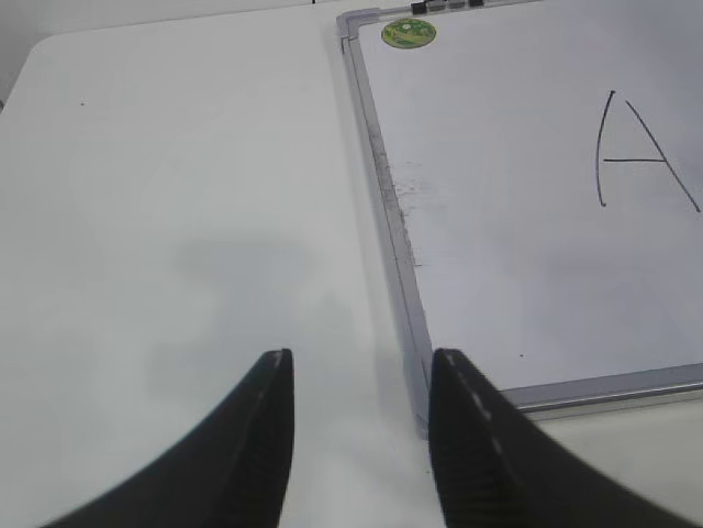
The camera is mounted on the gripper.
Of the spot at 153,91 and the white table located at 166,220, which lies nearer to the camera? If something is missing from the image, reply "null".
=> the white table located at 166,220
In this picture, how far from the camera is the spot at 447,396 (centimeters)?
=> 10.0cm
